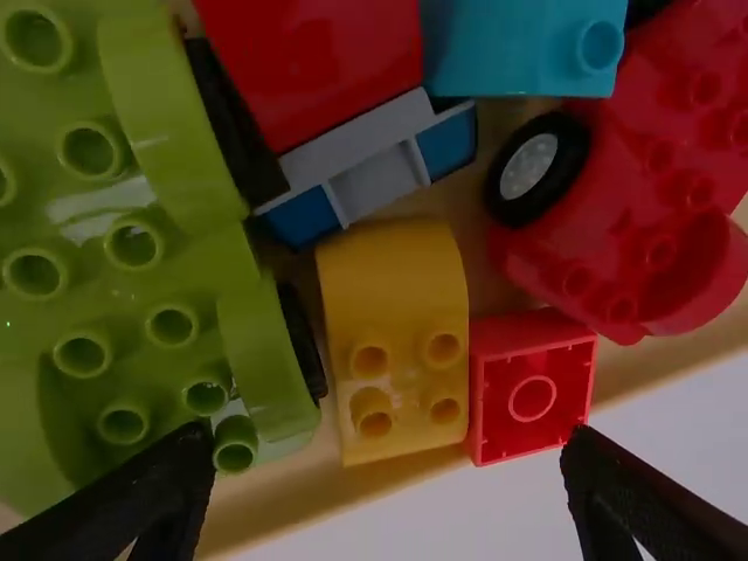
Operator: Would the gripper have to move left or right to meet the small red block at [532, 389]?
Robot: right
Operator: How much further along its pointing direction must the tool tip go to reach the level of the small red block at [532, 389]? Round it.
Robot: ~2 cm
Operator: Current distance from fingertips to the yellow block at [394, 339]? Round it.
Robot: ~2 cm
